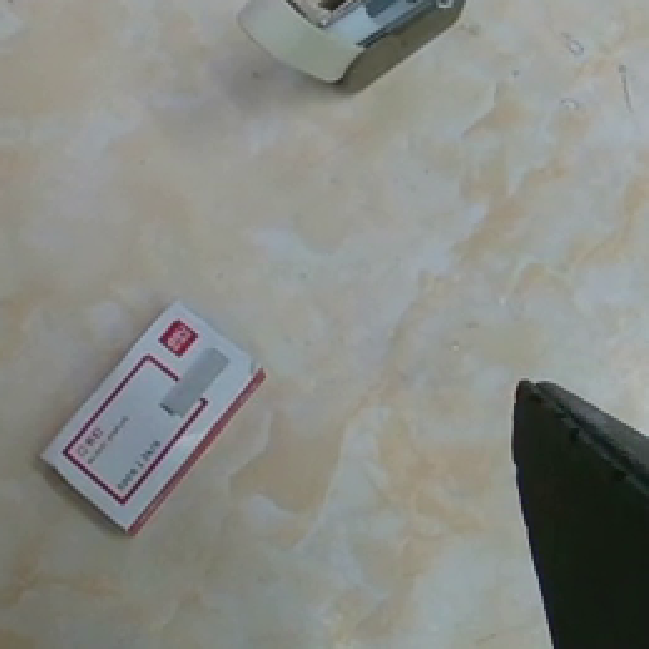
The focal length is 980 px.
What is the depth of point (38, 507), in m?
0.321
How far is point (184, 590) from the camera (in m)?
0.310
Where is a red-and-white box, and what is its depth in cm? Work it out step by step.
Position in the image: (184, 382)
Edges: (85, 496), (221, 335)
Span in the image = sqrt((221 - 85)^2 + (496 - 335)^2) = 211 px
True span ≈ 6.7 cm
Depth = focal length * true span / span in the image = 980 * 6.7 / 211 = 31.1 cm
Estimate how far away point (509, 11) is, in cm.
36.9
